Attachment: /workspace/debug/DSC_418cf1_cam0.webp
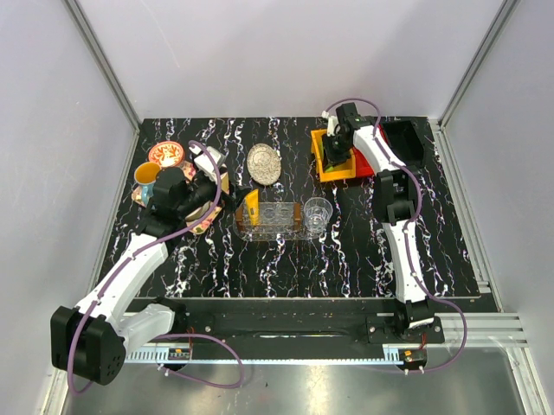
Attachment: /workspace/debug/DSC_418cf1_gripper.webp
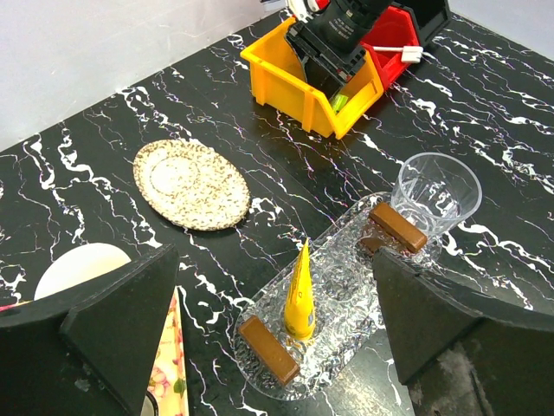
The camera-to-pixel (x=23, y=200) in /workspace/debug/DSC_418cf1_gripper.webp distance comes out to 0.44 m.
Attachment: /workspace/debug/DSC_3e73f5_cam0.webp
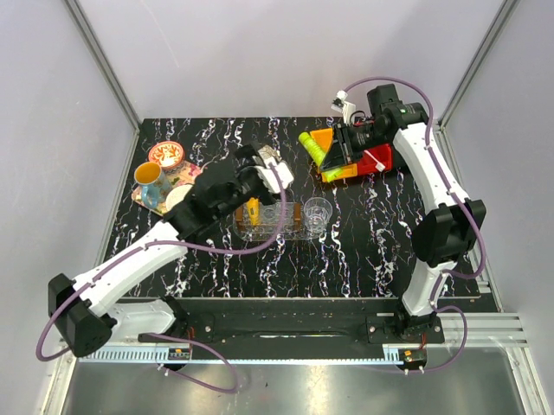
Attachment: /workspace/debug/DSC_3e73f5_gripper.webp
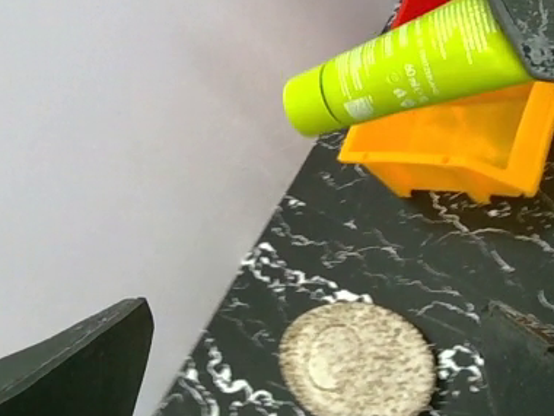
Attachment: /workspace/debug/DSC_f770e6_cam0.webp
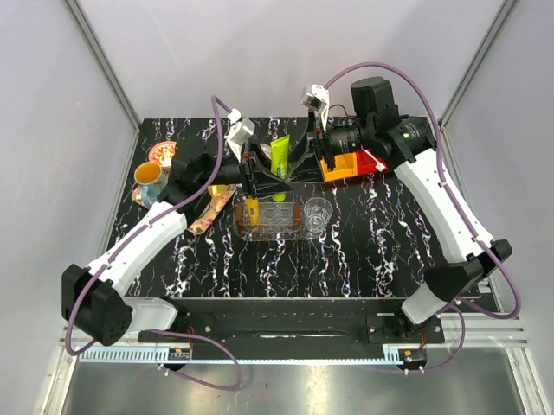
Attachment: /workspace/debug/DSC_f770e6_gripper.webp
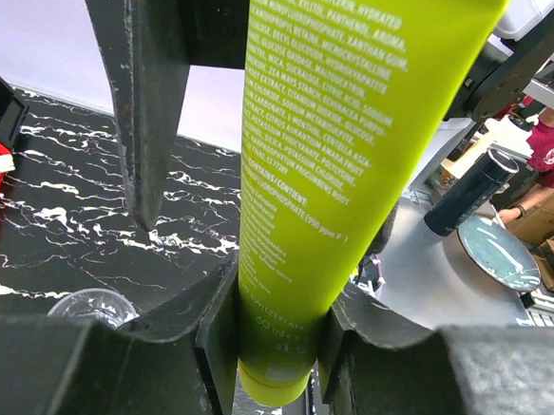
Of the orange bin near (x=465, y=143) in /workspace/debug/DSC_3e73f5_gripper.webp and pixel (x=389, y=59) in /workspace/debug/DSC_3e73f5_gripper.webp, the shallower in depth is pixel (x=389, y=59) in /workspace/debug/DSC_3e73f5_gripper.webp.
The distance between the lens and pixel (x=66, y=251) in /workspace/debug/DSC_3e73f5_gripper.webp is 0.60 m.
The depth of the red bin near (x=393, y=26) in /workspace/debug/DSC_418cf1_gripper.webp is 0.54 m.
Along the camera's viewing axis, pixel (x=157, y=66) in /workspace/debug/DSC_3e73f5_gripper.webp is 0.59 m out.
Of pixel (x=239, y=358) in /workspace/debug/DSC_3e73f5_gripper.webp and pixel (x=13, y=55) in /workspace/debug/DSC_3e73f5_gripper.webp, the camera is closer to pixel (x=13, y=55) in /workspace/debug/DSC_3e73f5_gripper.webp.
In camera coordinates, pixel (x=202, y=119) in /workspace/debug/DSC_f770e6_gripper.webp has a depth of 0.79 m.
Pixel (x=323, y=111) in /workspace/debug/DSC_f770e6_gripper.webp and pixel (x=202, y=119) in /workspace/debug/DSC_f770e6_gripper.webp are 0.77 m apart.
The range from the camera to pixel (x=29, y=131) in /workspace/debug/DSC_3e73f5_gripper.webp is 0.55 m.
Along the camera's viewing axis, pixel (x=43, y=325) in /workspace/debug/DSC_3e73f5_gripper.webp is 0.60 m out.
